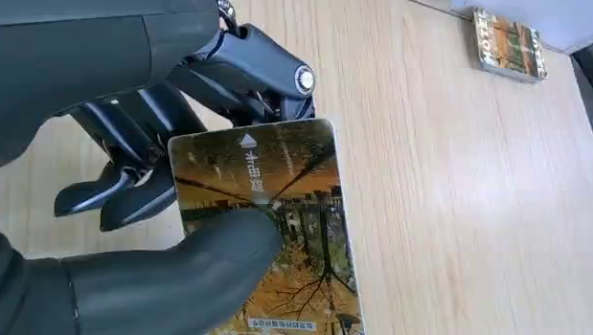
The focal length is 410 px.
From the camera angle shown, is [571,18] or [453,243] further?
[571,18]

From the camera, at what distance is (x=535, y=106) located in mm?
415

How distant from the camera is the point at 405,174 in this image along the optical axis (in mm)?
286

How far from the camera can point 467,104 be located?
0.35 m

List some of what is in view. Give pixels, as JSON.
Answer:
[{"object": "card", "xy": [283, 258]}]

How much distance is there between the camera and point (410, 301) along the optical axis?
10.07 inches

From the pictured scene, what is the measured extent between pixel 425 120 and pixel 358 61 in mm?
71

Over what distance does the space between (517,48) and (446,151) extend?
154 millimetres

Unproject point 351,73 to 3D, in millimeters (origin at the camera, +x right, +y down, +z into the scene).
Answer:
(37, -64, 282)

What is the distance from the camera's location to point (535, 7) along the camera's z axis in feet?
1.27

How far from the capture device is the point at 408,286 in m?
0.26

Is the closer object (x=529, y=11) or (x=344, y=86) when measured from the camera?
(x=344, y=86)

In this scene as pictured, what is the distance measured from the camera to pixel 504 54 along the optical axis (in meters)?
0.38

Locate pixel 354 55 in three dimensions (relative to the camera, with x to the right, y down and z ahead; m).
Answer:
(0.040, -0.078, 0.288)

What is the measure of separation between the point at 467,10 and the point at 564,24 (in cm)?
11.7

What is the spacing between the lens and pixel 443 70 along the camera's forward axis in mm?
346

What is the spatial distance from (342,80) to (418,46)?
3.92 inches
